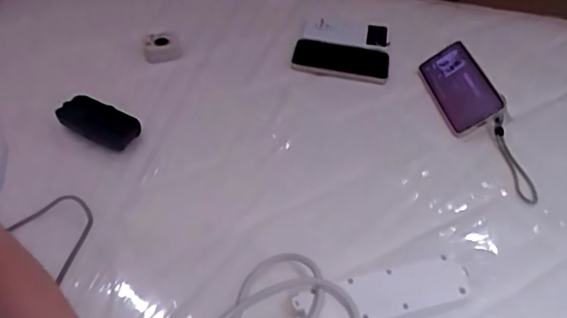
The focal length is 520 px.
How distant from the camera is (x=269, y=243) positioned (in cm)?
59.1

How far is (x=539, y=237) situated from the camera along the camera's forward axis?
0.617 m

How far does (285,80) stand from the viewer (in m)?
0.831

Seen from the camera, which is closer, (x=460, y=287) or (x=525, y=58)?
(x=460, y=287)

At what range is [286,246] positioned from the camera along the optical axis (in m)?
0.582

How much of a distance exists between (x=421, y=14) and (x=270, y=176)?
0.558m

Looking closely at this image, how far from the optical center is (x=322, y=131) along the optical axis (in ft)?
2.504

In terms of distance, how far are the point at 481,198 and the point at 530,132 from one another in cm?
17.8

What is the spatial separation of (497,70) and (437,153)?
399mm

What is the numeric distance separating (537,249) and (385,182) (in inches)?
7.81

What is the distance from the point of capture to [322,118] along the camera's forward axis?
2.560 ft

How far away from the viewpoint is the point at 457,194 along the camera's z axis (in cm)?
66.4

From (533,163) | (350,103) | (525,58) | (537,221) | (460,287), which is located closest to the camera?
(460,287)

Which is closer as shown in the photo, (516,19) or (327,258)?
(327,258)

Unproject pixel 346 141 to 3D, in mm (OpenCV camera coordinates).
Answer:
(92, -25, 749)

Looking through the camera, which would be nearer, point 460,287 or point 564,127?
point 460,287

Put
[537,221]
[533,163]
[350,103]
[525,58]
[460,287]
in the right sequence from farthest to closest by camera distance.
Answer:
[525,58] → [350,103] → [533,163] → [537,221] → [460,287]

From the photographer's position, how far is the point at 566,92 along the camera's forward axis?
803mm

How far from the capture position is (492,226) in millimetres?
621

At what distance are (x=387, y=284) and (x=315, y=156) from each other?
0.253 m

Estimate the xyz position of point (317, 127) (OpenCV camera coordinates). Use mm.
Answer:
(50, -46, 769)

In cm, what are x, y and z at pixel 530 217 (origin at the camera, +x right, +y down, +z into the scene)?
(30.6, 7.3, 64.1)

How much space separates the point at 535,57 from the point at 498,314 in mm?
615
